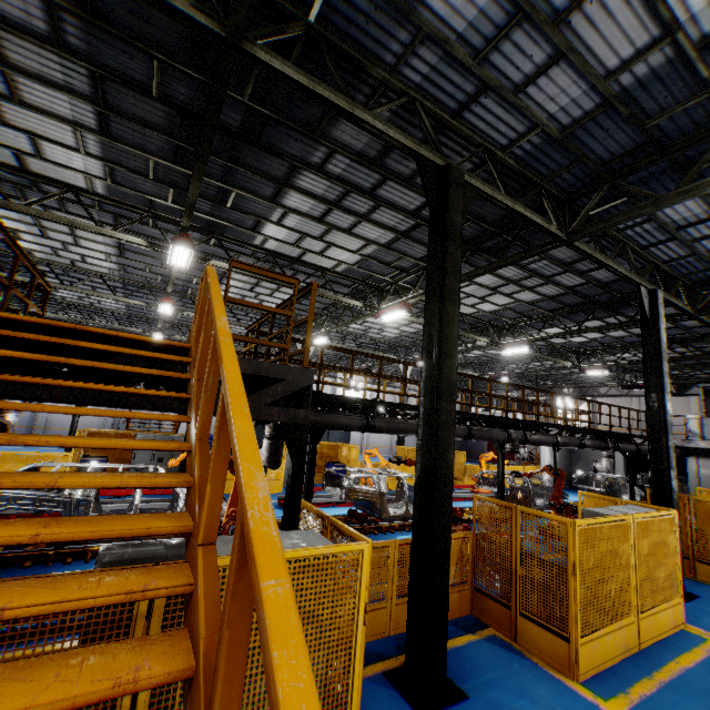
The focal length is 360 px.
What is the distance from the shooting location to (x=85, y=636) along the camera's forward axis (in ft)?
8.31

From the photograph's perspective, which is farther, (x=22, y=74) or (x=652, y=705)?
(x=22, y=74)

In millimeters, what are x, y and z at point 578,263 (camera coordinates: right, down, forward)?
(7261, -2973, 11531)

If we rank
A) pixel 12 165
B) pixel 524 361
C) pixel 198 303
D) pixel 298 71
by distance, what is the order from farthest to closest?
pixel 524 361 > pixel 12 165 > pixel 298 71 > pixel 198 303

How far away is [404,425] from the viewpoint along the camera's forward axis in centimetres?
1033

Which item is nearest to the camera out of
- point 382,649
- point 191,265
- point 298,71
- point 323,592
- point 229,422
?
point 229,422

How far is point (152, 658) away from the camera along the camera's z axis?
1538 millimetres

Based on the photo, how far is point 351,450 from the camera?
63.5 ft

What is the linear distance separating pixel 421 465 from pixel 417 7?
651 cm

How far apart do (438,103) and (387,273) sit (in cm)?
741

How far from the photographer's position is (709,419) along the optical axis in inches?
747

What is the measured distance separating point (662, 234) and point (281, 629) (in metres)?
12.7

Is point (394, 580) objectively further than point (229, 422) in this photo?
Yes

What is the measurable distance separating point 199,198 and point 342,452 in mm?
14715

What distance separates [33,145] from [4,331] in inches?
324

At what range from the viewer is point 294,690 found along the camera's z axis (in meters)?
0.86

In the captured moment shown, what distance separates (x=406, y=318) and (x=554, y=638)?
11.5 metres

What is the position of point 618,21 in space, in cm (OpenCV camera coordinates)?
(361, -457, 487)

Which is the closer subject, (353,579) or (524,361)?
(353,579)

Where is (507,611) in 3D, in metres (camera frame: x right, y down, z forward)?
(2.73, 4.60, 6.36)

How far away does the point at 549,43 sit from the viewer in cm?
522

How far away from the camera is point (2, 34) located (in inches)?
229

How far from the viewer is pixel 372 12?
5.03 meters
